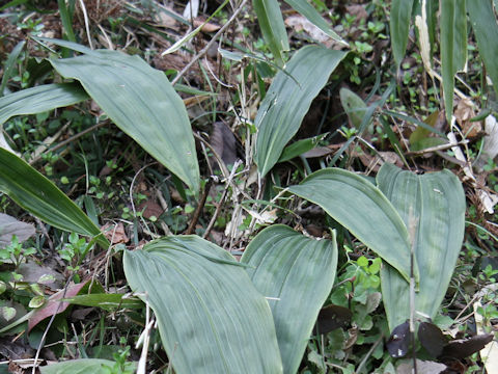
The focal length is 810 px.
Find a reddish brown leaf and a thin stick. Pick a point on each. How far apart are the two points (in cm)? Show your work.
Reddish brown leaf: at (55, 304), depth ≈ 76.9 cm
Thin stick: at (70, 140), depth ≈ 96.4 cm
Difference in the image plane ≈ 17.0 cm
Depth difference = 96.4 - 76.9 = 19.5 cm
Total distance = sqrt(difference in the image plane^2 + depth difference^2) = sqrt(17.0^2 + 19.5^2) = 25.9 cm
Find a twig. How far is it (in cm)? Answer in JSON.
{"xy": [436, 148], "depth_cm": 100.5}
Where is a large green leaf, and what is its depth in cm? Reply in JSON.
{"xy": [429, 236], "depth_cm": 80.2}
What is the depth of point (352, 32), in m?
1.147
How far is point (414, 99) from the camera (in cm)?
111.7
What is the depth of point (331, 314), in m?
0.753
